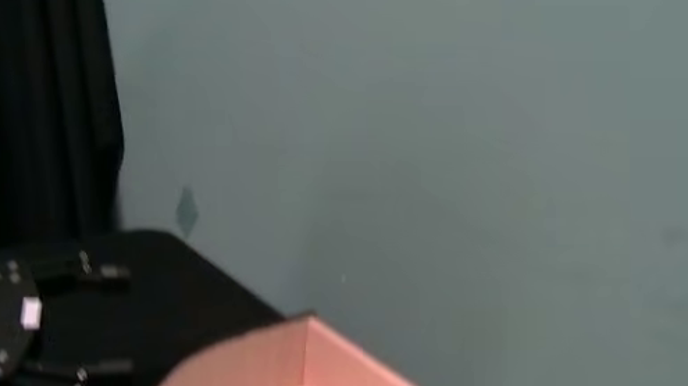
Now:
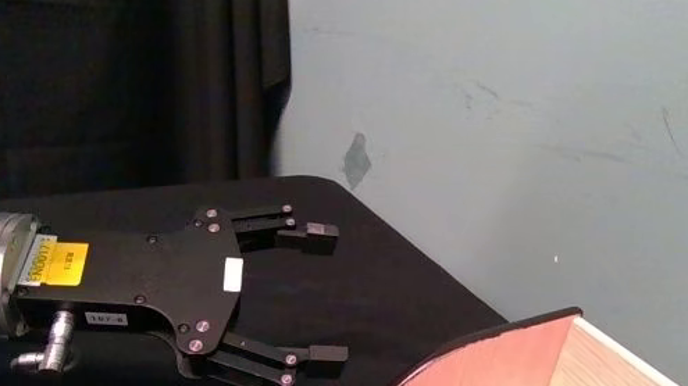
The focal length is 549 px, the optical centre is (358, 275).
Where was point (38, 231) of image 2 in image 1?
out of view
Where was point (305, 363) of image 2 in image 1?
[95, 376]
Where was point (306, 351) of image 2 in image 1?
[96, 367]
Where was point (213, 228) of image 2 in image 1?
[14, 278]
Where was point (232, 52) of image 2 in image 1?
[61, 117]
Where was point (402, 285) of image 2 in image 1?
[226, 318]
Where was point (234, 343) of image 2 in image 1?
[32, 368]
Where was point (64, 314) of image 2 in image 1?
out of view
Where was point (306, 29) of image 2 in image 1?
[132, 96]
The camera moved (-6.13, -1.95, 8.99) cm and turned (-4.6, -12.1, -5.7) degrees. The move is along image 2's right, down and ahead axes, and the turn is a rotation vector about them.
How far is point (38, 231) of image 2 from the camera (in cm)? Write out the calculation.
In image 1: out of view, so can't triangulate
Depth ≈ 25.6 cm
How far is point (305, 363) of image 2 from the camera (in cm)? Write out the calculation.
In image 1: (95, 376)
Lens distortion: small
Corrected for the turn = (95, 376) rotated by (4.6, 12.1, 5.7) degrees = (222, 306)
Shift in x = 222 - 305 = -83 px
Pixels from centre = 222 - 358 = -136 px
Depth = (focal length × move right - pixels from centre × move ahead) / shift = (549 × (-6.13) - (-136) × 8.99) / (-83) = (-3365.37 - (-1222.64)) / (-83) = -2142.73 / (-83) = 25.8 cm
